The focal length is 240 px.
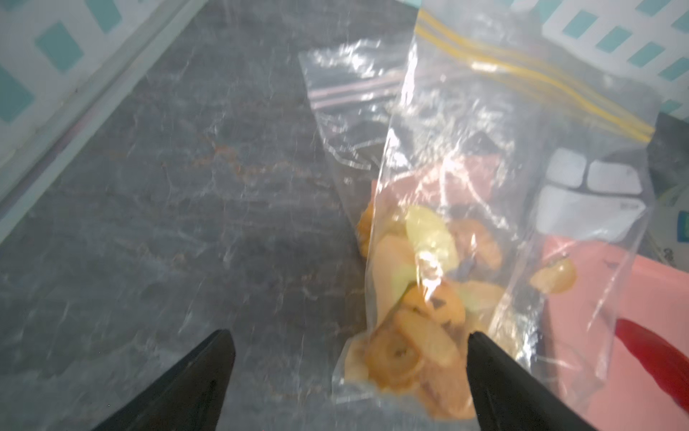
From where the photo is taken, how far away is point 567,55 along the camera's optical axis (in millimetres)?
374

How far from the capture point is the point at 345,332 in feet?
0.527

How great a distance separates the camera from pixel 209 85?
0.693 ft

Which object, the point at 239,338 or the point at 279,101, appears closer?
the point at 239,338

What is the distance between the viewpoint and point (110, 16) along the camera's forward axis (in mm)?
251

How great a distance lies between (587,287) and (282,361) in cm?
26.6

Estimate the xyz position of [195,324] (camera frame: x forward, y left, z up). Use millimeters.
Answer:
(144, 91, -65)

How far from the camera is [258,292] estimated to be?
0.518ft

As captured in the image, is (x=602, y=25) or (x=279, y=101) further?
(x=602, y=25)

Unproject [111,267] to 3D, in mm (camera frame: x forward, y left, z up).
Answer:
(145, 142, -33)

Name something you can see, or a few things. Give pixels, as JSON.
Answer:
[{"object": "smaller clear bag", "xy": [347, 100]}]

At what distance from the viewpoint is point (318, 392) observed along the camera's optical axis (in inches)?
5.71

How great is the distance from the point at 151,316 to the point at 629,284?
1.294ft

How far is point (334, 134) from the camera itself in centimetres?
22.1

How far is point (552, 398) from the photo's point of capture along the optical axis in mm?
66

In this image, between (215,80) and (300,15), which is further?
(300,15)

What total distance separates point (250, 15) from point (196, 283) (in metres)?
0.259

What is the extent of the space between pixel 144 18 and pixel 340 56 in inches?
8.87
